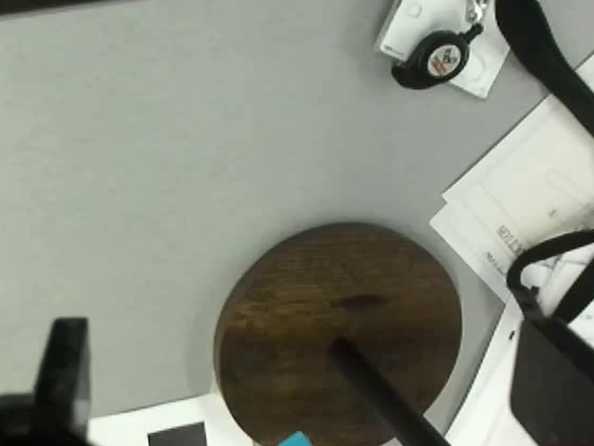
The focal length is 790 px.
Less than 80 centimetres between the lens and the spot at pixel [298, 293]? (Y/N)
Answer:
Y
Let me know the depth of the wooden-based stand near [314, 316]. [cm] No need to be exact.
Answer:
~51 centimetres
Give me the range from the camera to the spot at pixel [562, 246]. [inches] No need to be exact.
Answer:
~22 inches
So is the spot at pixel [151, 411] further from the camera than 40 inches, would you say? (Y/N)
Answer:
N
